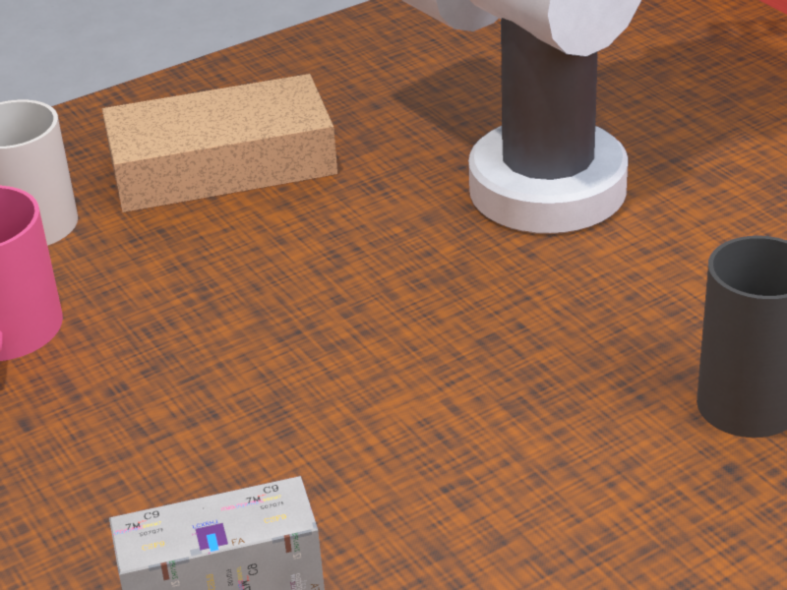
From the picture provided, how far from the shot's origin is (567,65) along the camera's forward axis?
115.6 centimetres

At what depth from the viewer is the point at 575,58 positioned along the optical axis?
115.6 centimetres

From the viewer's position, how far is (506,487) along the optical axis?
3.275 feet

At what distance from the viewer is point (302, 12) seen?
9.925 feet

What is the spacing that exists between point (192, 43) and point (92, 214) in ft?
5.67

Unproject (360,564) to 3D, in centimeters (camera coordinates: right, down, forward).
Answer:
(-2.0, 16.1, 95.2)

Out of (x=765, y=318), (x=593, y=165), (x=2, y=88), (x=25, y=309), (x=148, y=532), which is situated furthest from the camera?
(x=2, y=88)

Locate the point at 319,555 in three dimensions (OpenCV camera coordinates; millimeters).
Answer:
(-35, 123, 758)

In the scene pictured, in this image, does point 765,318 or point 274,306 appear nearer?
point 765,318

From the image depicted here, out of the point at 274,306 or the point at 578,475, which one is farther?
the point at 274,306

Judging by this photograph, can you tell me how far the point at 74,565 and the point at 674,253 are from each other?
50.0cm

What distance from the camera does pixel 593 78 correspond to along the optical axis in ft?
3.88

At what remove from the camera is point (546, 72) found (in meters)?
1.16

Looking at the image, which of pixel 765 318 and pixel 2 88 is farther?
pixel 2 88

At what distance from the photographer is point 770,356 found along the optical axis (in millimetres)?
983

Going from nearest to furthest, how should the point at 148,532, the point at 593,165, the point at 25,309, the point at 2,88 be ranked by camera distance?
the point at 148,532 → the point at 25,309 → the point at 593,165 → the point at 2,88

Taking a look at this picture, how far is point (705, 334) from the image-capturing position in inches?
39.70

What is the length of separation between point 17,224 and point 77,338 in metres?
0.09

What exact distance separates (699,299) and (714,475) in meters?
0.18

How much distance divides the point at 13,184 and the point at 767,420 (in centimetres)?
57.7

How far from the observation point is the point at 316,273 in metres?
1.19

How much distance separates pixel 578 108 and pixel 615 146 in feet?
0.25

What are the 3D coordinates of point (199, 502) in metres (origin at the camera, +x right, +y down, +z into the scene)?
(-0.093, 0.100, 0.766)
